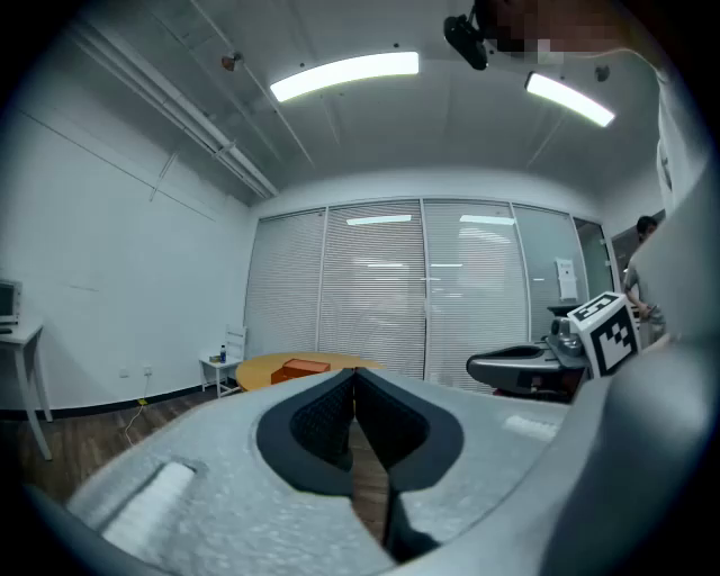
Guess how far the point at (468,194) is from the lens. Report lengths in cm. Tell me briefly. Around 167 cm.
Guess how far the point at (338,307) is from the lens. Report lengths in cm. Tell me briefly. Around 179 cm.
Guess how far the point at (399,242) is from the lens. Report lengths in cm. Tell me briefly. Around 176 cm.
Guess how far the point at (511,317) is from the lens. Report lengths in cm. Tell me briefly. Around 137 cm.
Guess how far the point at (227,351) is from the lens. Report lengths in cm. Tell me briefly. Around 197 cm.
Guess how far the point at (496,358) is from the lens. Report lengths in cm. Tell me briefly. Around 15 cm.
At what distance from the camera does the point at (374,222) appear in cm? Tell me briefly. 187 cm.
